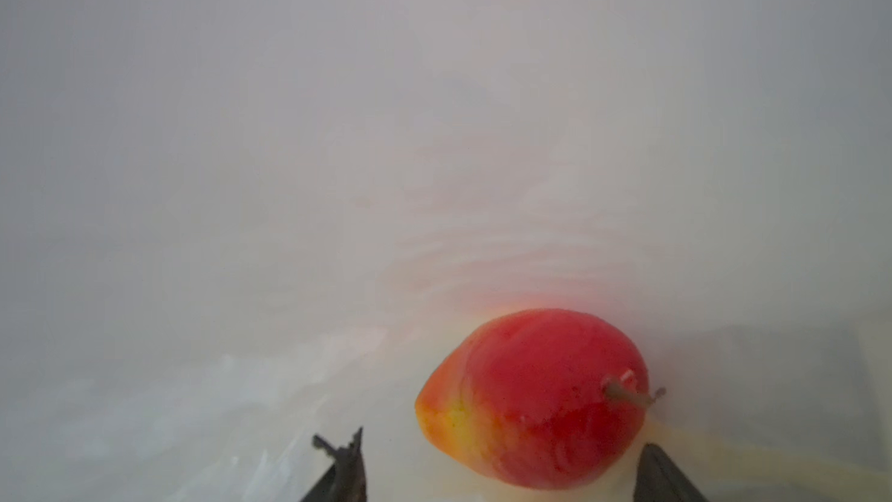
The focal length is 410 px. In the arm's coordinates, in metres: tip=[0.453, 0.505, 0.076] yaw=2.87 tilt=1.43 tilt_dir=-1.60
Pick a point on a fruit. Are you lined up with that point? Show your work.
Fruit: at (533, 398)
Going straight down, the gripper lands at: (557, 482)
Error right in the image ≈ 0.005 m (measured in the arm's xy plane; from this camera angle, the point appears left of the landing spot)
Error up in the image ≈ 0.015 m
Image right, in the arm's axes = (cos(yaw), sin(yaw)) = (cos(2.87), sin(2.87)) = (-0.963, 0.268)
Image up, in the arm's axes = (-sin(yaw), cos(yaw)) = (-0.268, -0.963)
Move = error right × image right + error up × image up = 0.005 × (-0.963, 0.268) + 0.015 × (-0.268, -0.963) = (-0.009, -0.013) m
Goal = tip + move = (0.453, 0.505) + (-0.009, -0.013) = (0.444, 0.492) m
Length of the move = √((-0.009)² + (-0.013)²) = 0.016 m
Lined up (within 0.02 m)? 0.016 < 0.02, so yes
